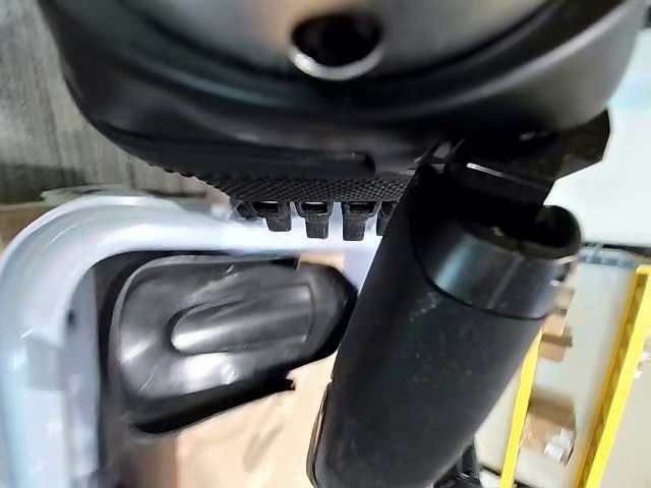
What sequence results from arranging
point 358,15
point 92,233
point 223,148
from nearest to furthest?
point 358,15
point 223,148
point 92,233

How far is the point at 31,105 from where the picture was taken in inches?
17.54

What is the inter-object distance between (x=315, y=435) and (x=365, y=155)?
86 millimetres

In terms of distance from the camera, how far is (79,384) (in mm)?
180

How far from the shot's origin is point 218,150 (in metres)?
0.061

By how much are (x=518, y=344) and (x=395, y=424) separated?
0.035 metres

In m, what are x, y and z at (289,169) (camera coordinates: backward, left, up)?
(-0.064, 0.010, 0.018)

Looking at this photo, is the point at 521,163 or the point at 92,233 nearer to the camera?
the point at 521,163

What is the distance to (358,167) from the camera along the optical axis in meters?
0.064

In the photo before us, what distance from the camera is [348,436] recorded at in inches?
3.19

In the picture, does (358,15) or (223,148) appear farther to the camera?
(223,148)

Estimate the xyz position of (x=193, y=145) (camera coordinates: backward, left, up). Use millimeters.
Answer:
(-60, 28, 22)

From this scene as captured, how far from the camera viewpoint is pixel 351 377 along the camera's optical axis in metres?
0.078

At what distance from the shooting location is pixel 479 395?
69mm

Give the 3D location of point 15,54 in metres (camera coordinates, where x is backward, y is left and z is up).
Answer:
(-0.405, 0.440, 0.275)

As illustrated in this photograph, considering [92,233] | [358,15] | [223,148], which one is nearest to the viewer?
[358,15]

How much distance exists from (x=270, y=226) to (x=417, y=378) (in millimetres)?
91

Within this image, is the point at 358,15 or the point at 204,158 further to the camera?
the point at 204,158

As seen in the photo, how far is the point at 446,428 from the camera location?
0.241 feet

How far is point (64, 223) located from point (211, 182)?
10.6 cm

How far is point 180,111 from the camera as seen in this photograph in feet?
0.175

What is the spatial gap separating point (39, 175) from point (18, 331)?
509mm

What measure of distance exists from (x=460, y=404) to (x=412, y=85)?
67mm
